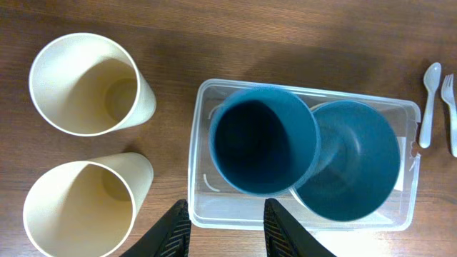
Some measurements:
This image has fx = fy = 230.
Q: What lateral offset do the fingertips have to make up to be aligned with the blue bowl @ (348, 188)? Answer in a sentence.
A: It comes to 7 in right.
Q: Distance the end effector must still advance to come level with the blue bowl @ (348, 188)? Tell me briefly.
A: 9 in ahead.
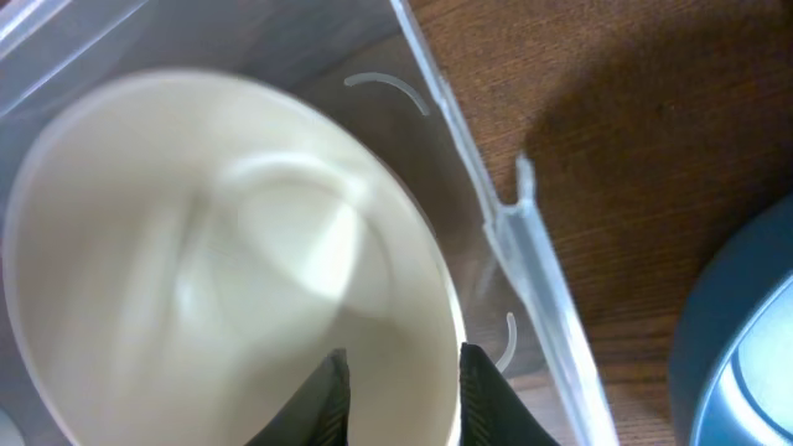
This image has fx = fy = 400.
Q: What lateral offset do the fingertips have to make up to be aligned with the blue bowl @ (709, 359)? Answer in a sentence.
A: It comes to 3 in right.
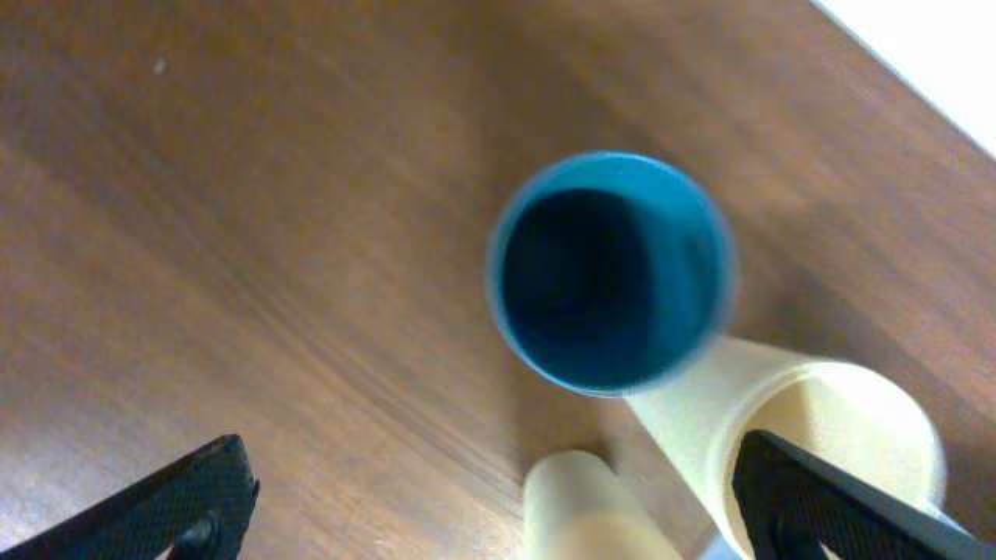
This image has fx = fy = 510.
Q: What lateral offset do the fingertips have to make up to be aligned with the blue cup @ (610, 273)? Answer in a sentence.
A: It comes to 3 in right.
